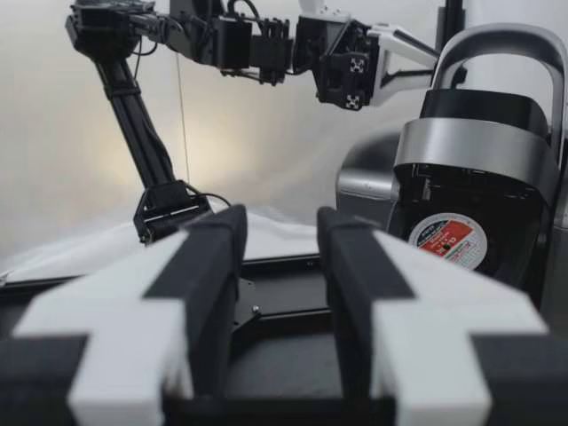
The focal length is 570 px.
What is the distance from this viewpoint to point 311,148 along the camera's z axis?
42.52 inches

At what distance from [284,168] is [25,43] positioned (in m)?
0.50

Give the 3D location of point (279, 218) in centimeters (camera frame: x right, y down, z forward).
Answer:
(-0.4, -0.4, 115.0)

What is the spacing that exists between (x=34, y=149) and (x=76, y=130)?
8.0 centimetres

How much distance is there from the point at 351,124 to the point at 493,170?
0.72 meters

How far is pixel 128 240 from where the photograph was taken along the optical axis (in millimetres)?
1030

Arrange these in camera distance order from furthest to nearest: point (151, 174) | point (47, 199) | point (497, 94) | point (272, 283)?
point (47, 199) > point (272, 283) > point (151, 174) > point (497, 94)

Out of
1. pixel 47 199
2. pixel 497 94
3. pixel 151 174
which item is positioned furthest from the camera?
pixel 47 199

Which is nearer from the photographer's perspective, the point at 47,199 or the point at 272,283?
the point at 272,283

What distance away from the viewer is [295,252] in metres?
1.01

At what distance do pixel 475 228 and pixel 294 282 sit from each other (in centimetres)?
53.5

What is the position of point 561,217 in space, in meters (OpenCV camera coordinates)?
(0.197, -0.002, 0.397)

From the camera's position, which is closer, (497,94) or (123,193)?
(497,94)

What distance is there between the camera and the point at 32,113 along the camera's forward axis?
3.175 ft

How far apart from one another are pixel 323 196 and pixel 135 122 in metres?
0.49

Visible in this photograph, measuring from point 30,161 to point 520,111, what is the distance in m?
0.86

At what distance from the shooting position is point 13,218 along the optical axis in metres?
1.00

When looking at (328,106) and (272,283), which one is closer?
(272,283)

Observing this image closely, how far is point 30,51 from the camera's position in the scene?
93.7cm

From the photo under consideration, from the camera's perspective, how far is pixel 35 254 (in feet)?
3.24

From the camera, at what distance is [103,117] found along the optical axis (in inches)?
39.91

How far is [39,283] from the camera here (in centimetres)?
86.8

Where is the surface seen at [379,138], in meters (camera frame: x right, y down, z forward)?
(0.088, -0.074, 0.508)
